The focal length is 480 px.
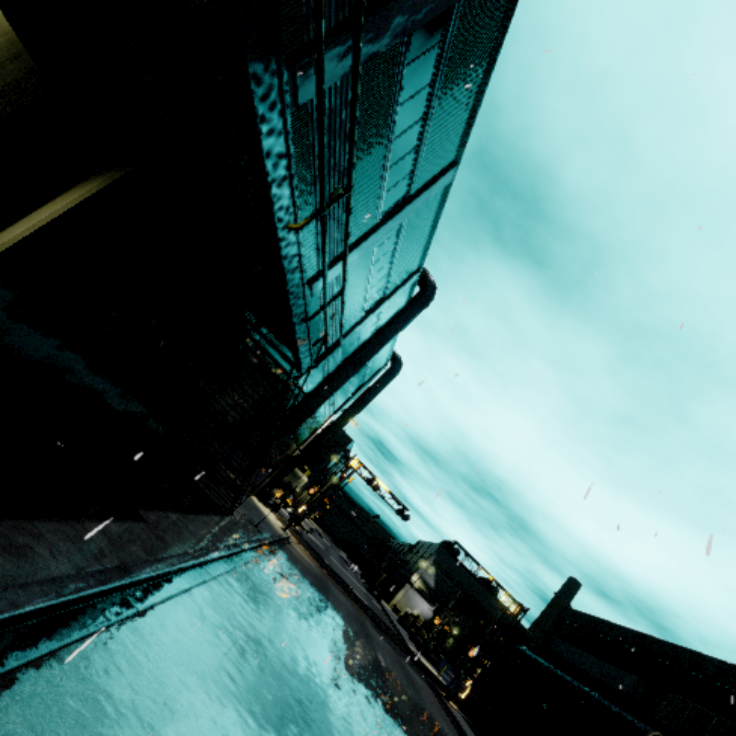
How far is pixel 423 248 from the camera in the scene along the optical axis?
930 inches

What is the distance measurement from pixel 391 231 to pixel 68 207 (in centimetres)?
1216

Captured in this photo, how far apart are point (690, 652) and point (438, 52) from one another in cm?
2864

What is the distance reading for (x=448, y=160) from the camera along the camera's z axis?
17.6m

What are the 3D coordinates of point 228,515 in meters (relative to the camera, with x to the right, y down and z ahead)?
(-5.81, 6.22, 20.78)

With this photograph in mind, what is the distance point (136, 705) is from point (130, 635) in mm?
1337

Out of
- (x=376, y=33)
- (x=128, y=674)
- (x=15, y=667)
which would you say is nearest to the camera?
(x=15, y=667)

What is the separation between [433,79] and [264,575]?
17243 mm

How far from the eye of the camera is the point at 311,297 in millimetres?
17435

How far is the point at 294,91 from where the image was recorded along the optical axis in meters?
8.92

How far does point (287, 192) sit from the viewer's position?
5.80 meters

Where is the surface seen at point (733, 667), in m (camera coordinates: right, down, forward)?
(16.48, 13.41, 20.38)

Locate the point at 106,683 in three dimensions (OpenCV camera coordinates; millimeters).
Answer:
(-2936, 3577, 5614)

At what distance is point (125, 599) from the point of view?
7.50 meters

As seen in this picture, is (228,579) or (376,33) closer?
(376,33)

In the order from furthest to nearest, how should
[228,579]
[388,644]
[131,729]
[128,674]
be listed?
[388,644]
[228,579]
[128,674]
[131,729]

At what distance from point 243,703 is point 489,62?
16718mm

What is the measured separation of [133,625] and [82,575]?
1.31 metres

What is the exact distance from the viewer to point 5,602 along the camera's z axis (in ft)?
16.0

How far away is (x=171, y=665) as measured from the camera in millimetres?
7120

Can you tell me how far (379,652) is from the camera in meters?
27.3

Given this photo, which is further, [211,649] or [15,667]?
[211,649]

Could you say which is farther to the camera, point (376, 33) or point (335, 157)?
point (335, 157)
